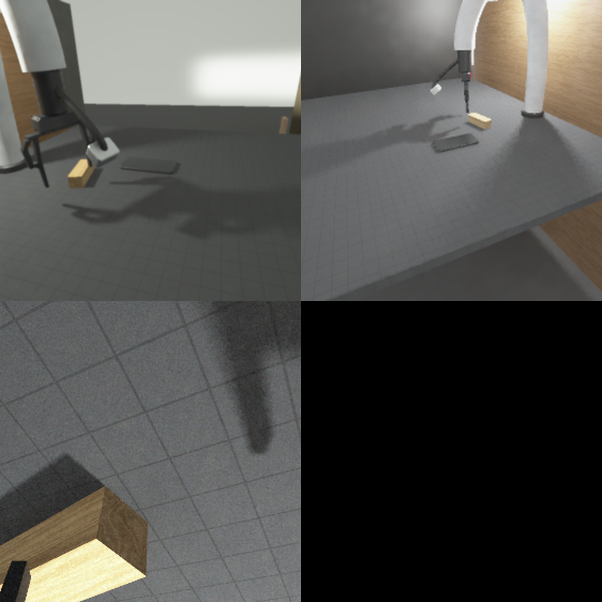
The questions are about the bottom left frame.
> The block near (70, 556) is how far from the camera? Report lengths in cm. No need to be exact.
approximately 15 centimetres
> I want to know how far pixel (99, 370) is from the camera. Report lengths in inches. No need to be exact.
approximately 5 inches
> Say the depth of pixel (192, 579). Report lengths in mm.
approximately 207 millimetres
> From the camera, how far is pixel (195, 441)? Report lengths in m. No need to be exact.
approximately 0.14 metres
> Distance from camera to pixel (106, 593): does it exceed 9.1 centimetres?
yes
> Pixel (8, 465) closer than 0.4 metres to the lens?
yes
